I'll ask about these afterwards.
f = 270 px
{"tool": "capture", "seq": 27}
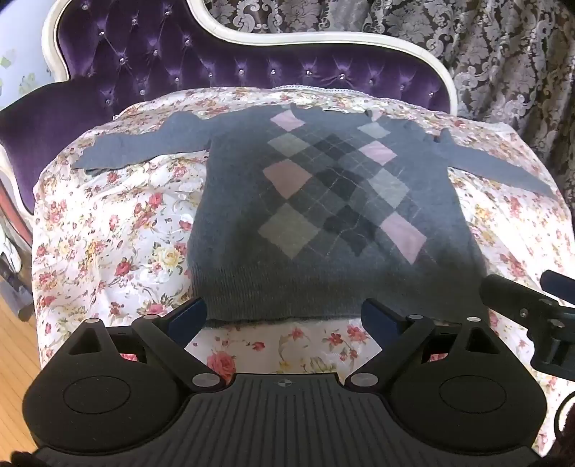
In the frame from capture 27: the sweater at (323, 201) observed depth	0.30m
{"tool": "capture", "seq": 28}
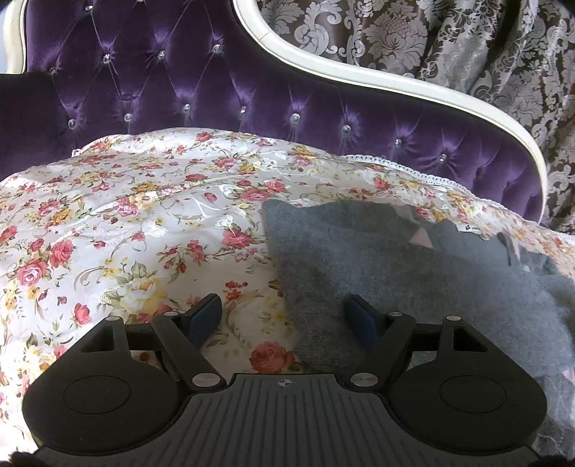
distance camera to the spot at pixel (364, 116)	0.40m
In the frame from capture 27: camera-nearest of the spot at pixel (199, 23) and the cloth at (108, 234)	the cloth at (108, 234)
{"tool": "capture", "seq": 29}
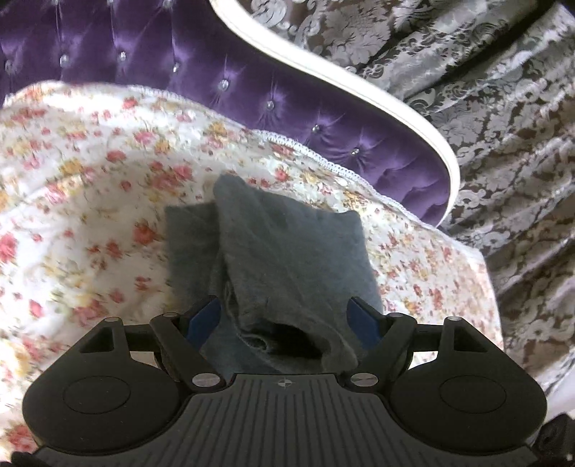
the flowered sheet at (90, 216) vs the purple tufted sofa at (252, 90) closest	the flowered sheet
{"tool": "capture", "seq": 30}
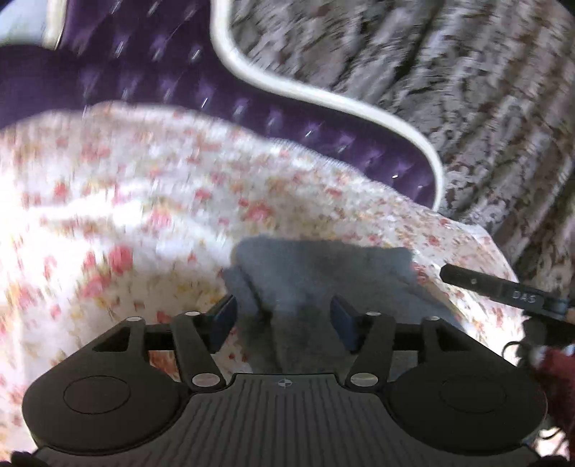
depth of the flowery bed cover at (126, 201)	0.23m
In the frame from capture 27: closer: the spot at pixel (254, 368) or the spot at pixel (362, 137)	the spot at pixel (254, 368)
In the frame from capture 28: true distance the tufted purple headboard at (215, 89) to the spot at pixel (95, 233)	0.32m
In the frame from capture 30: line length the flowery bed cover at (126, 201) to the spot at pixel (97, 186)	0.05m
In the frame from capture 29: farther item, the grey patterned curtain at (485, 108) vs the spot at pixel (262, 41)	the grey patterned curtain at (485, 108)
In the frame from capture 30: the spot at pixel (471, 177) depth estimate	0.70m
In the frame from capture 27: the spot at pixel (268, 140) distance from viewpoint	0.40m
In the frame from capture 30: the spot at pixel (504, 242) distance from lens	0.70m
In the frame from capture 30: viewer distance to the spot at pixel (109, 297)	0.15m
